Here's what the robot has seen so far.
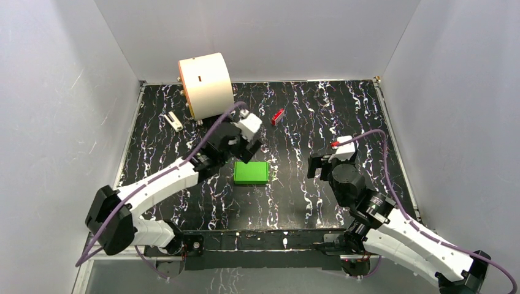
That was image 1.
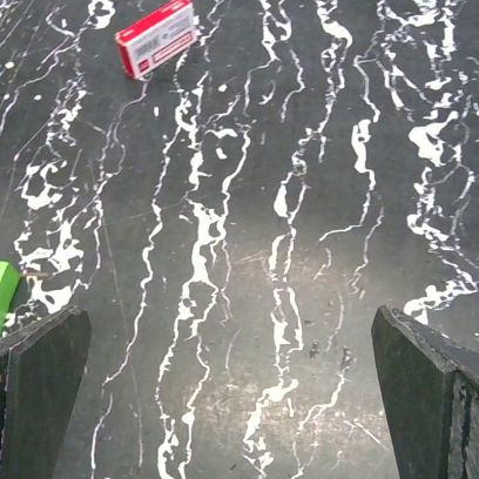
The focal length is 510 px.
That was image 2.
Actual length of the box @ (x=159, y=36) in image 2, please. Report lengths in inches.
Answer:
2.8 in
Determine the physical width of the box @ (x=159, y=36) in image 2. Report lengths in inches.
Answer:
1.5 in
